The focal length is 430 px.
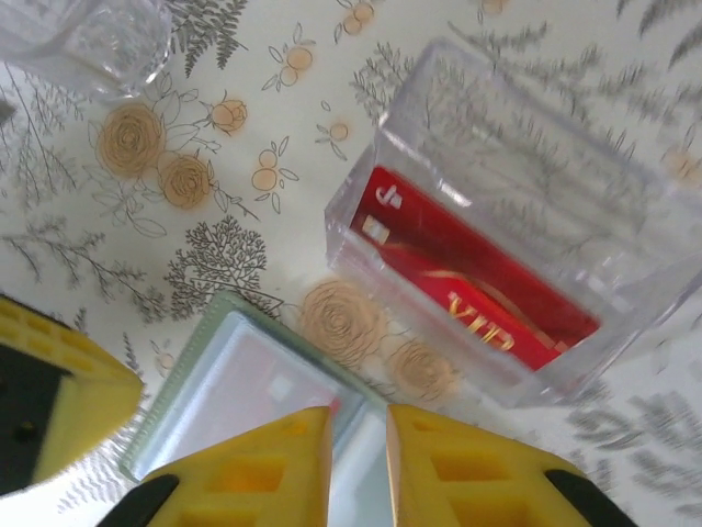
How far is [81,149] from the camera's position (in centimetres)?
23.0

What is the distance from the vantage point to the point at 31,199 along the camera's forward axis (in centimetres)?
23.5

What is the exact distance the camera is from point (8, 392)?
118 mm

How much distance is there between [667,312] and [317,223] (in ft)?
0.494

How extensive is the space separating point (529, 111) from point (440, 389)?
0.414ft

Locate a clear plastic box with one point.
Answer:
(516, 176)

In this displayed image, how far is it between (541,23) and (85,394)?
227mm

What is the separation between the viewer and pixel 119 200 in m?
0.224

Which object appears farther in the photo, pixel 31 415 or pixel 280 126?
pixel 280 126

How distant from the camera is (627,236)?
174 mm

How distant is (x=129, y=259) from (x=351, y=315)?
120 millimetres

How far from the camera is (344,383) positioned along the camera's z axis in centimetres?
19.0

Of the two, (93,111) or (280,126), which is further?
(93,111)

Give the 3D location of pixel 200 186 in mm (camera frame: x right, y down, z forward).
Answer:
(-77, -39, 215)

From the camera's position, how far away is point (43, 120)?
237mm

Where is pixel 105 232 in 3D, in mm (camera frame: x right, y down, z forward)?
(-131, -16, 224)

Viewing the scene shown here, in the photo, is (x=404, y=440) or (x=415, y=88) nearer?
(x=404, y=440)

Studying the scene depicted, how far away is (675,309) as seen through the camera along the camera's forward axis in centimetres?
16.9
